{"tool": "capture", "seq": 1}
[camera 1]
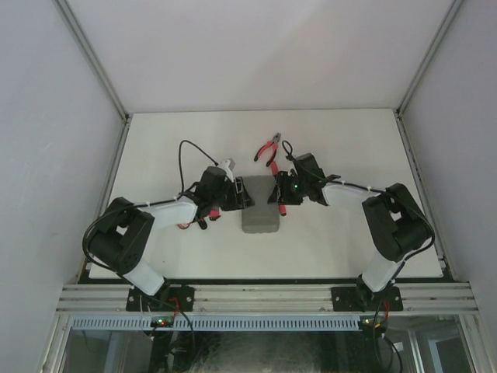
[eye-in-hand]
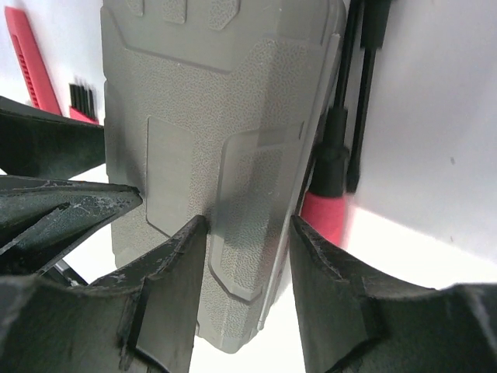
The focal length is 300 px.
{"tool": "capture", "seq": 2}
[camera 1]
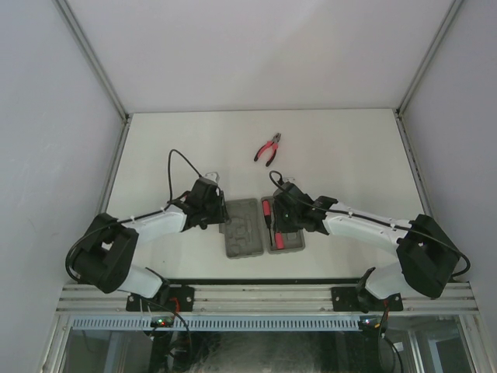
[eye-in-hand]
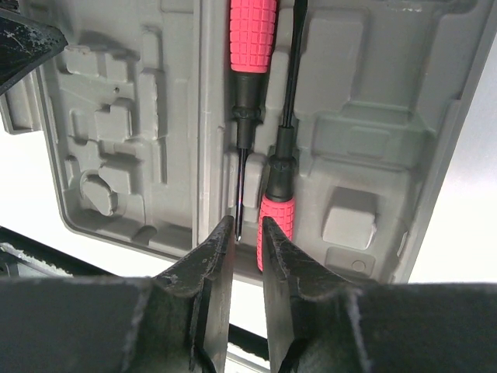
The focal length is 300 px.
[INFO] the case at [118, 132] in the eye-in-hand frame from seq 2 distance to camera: 0.203 m
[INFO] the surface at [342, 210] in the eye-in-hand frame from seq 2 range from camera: 0.174 m
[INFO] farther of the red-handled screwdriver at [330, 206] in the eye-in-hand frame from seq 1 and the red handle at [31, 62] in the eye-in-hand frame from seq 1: the red handle
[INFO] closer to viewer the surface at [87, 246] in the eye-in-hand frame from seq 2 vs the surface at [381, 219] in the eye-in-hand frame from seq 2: the surface at [381, 219] in the eye-in-hand frame from seq 2
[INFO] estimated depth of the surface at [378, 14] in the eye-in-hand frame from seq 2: 0.137 m
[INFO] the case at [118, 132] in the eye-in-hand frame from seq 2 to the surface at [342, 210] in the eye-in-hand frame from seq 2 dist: 0.153 m
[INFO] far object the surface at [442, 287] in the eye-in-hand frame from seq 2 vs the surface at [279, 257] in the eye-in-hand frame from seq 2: the surface at [279, 257] in the eye-in-hand frame from seq 2
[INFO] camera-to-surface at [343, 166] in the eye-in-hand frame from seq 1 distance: 0.145 m
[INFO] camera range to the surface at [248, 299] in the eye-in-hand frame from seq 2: 0.240 m
